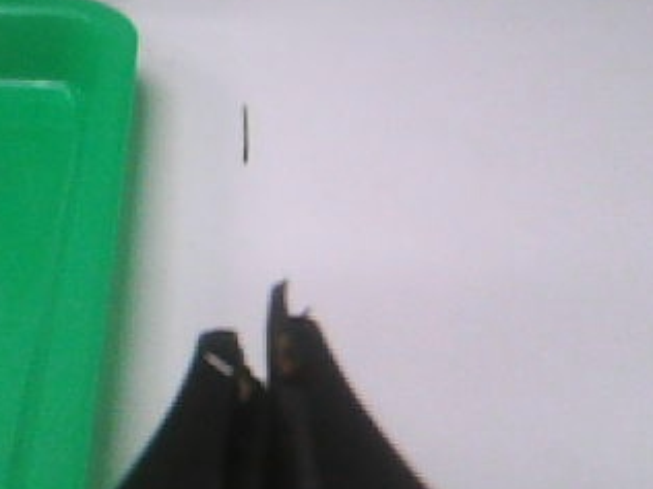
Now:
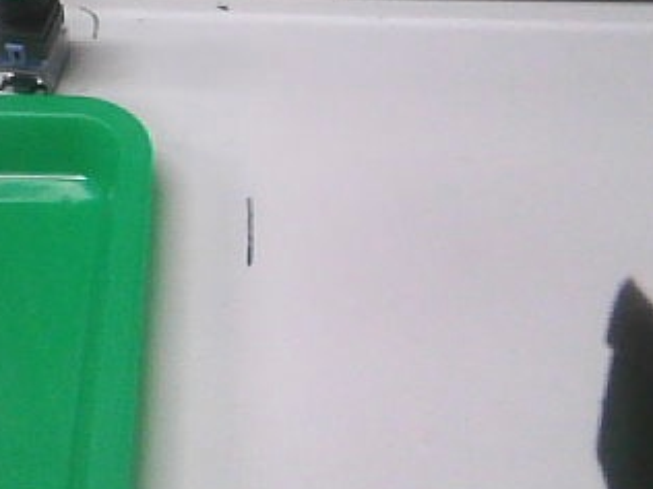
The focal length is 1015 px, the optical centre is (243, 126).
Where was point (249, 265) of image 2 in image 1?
[244, 162]
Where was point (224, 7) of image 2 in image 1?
out of view
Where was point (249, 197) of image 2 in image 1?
[244, 104]
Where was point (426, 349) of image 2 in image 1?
[445, 233]
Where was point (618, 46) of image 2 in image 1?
out of view
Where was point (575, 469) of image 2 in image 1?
[623, 342]
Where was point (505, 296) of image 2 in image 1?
[530, 187]
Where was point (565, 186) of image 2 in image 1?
[587, 94]
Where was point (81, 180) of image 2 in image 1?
[60, 83]
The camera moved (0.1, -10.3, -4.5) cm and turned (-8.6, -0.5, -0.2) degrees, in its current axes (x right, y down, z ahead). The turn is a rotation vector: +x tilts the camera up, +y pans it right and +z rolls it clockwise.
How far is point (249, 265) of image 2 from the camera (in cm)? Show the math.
Same point in image 1: (244, 162)
Lens distortion: small
Without the rotation = (244, 162) rotated by (8.6, 0.5, 0.2) degrees = (253, 9)
Shift in y = 9 - 265 = -256 px
Pixels from centre = 9 - 126 = -117 px
Depth = (focal length * move down - pixels from centre * move ahead) / shift = (1015 * (-10.3) - (-117) * (-4.5)) / (-256) = (-10454.5 - 526.5) / (-256) = -10981 / (-256) = 42.9 cm
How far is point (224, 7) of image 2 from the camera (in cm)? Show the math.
Same point in image 1: out of view, so can't triangulate
Depth ≈ 55.1 cm
